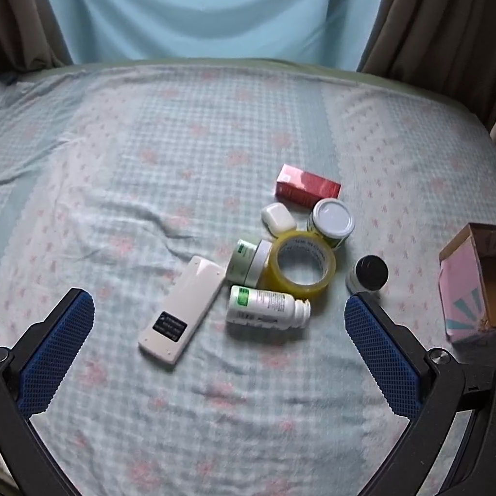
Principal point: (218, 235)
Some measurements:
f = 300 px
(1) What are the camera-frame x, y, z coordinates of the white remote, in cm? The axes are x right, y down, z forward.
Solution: (-4.3, 12.3, 38.9)
